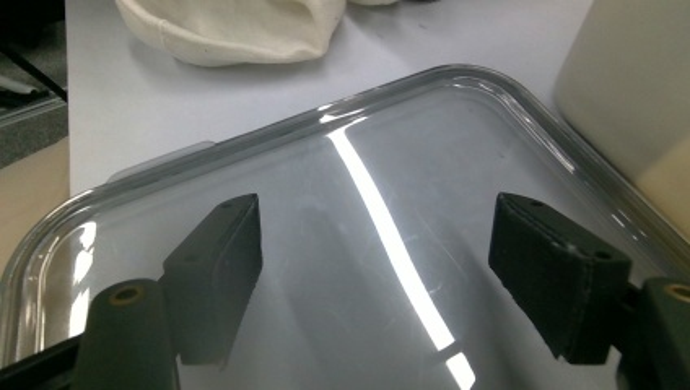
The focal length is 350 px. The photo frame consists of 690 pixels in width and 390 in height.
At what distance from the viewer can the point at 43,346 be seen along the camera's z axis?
0.352ft

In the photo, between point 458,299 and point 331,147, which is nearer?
point 458,299

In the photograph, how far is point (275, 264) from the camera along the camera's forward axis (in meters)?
0.118

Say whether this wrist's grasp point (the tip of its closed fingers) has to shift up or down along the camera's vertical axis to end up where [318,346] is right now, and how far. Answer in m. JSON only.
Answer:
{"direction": "down", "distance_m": 0.036}

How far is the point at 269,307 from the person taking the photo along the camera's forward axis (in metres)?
0.111

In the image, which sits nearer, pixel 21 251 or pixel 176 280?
pixel 176 280

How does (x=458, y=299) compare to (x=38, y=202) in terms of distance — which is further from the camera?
(x=38, y=202)

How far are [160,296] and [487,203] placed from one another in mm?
105

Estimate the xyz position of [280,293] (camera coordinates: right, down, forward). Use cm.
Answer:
(-2.0, 3.1, 11.3)

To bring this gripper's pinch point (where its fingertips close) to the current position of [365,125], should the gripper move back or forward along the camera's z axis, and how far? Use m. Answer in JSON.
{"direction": "forward", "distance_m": 0.033}

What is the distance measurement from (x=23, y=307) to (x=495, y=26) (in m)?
0.224

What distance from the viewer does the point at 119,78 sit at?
6.80 inches

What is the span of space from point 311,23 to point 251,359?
0.144 m

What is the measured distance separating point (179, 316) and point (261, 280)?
5.2 centimetres

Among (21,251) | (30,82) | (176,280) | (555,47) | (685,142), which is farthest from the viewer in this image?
(30,82)

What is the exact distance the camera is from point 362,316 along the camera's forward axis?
0.353ft

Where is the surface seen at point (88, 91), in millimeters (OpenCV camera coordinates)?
(-123, -50, 169)

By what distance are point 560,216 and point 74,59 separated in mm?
229

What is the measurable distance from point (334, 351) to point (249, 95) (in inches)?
4.55

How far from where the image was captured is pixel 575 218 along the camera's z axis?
0.392 feet

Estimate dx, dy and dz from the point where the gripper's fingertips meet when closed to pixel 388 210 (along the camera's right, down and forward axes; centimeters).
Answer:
(0.7, -0.3, 1.3)

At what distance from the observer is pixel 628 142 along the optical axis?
117 mm

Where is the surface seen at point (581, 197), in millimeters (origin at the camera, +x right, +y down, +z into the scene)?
(83, 1, 123)

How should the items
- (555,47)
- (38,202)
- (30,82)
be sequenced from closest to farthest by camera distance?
(555,47), (38,202), (30,82)

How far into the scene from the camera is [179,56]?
0.549 ft

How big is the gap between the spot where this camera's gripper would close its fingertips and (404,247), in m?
0.016

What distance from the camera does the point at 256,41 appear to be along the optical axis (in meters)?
0.167
